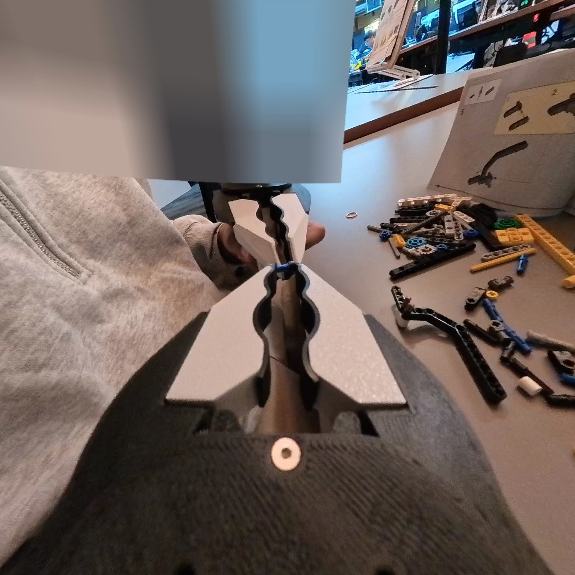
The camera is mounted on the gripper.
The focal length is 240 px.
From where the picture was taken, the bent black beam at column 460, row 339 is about 171 mm away.
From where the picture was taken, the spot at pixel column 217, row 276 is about 333 mm away.
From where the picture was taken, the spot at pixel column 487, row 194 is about 279 mm away.
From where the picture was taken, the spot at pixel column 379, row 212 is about 361 mm away.
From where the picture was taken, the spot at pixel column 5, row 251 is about 128 mm away.
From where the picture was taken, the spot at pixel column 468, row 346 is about 168 mm away.
